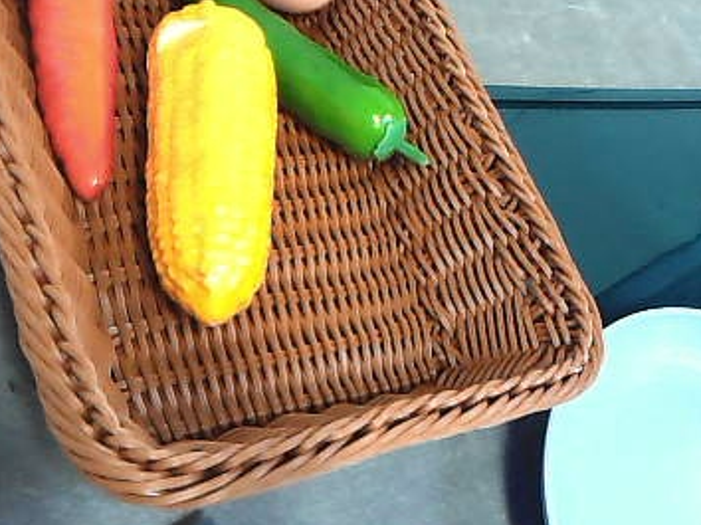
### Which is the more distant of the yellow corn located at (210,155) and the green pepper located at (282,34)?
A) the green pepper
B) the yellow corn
A

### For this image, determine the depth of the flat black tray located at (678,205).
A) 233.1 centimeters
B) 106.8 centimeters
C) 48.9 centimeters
C

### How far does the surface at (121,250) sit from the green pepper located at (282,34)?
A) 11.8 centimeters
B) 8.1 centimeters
A

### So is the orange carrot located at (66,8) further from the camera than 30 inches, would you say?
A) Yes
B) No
B

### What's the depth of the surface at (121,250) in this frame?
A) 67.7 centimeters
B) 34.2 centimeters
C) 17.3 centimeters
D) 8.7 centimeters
B

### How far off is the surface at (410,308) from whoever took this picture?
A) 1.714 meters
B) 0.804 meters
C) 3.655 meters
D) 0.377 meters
D

